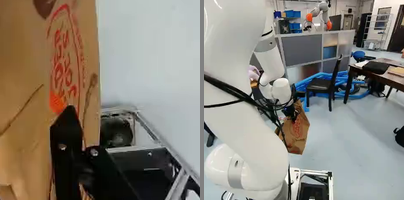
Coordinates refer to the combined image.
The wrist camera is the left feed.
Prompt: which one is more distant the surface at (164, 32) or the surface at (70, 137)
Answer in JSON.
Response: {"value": "surface at (164, 32)"}

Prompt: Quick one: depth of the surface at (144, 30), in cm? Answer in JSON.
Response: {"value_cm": 83.5}

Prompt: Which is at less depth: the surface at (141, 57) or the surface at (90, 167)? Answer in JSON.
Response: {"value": "surface at (90, 167)"}

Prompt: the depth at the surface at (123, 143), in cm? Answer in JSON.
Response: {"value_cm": 81.5}

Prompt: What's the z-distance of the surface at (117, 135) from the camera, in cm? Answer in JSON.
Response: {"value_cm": 80.5}

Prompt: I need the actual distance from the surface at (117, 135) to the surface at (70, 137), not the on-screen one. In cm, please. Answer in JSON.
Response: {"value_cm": 66.7}

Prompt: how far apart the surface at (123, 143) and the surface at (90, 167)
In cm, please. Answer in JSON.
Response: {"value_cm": 69.8}

